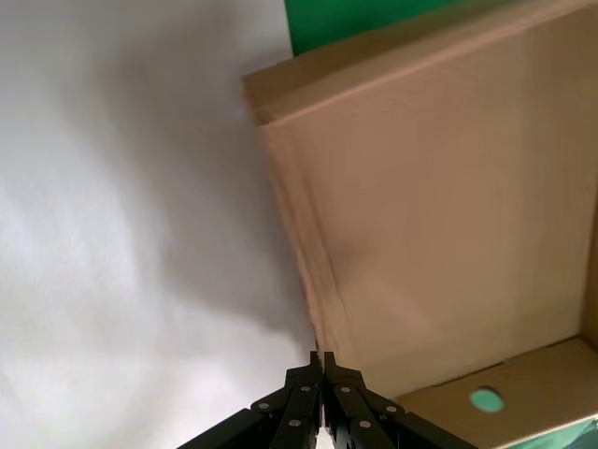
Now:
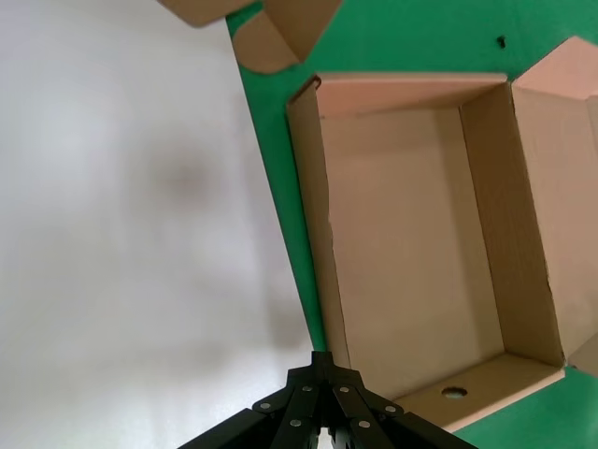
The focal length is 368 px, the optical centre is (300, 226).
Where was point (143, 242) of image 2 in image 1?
[138, 217]
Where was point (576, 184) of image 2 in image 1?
out of view
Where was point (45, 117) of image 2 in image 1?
out of view
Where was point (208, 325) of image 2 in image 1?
[220, 306]
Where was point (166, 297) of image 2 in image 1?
[171, 280]
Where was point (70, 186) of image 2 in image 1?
[28, 143]
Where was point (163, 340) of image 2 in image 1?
[168, 324]
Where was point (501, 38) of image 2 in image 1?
out of view
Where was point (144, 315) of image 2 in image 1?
[145, 299]
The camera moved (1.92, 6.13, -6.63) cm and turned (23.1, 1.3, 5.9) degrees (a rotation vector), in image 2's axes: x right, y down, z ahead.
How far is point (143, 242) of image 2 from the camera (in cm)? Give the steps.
Same point in image 1: (138, 217)
Lens distortion: small
Without the rotation = (138, 217) rotated by (-23.1, -1.3, -5.9) degrees = (121, 393)
Disparity in y = 393 - 242 = 151 px
Pixels from centre = 393 - 226 = 167 px
Depth = (focal length × move down - pixels from centre × move ahead) / disparity = (368 × 6.13 - 167 × (-6.63)) / 151 = (2255.84 - (-1107.21)) / 151 = 3363.05 / 151 = 22.3 cm
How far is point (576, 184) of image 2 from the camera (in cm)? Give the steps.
Same point in image 1: out of view, so can't triangulate
Depth ≈ 35.2 cm
